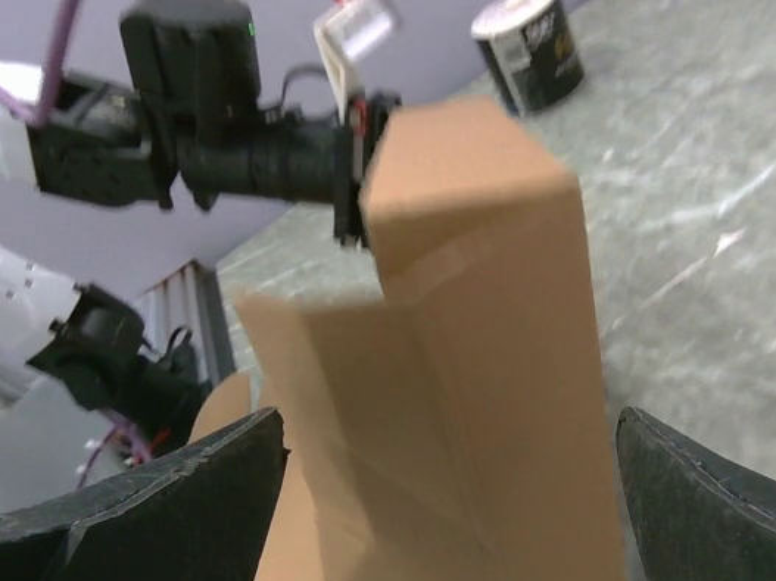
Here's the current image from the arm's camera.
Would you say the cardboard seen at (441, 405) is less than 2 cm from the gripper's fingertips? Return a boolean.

True

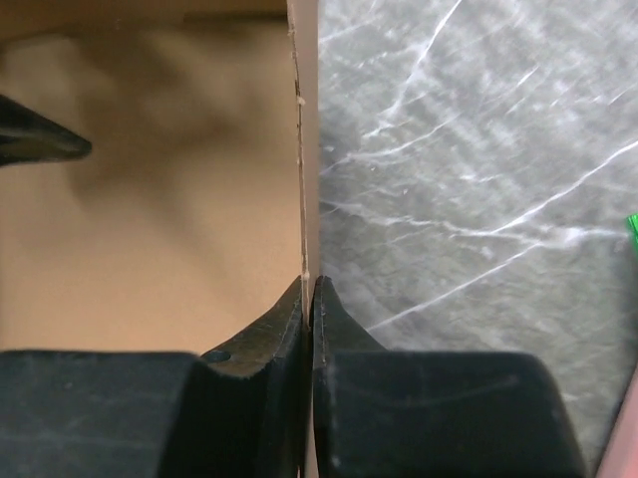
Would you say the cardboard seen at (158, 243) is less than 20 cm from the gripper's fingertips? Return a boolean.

True

